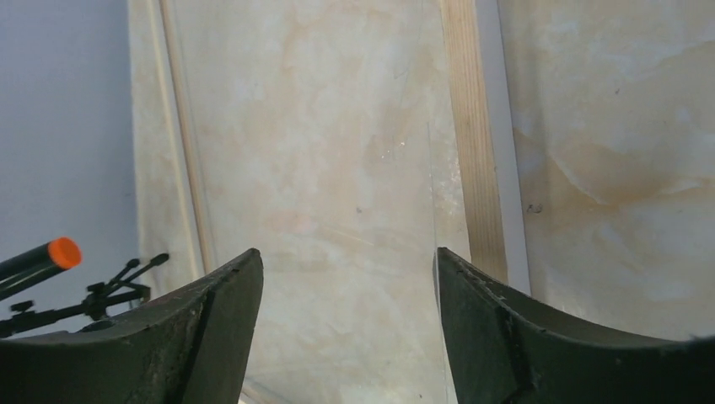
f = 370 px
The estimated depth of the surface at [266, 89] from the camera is 27 centimetres.
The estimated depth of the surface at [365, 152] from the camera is 21 centimetres.
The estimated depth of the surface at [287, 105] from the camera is 25 centimetres.
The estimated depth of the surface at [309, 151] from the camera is 24 centimetres.
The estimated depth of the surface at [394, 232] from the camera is 20 centimetres.
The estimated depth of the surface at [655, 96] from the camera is 11 centimetres.
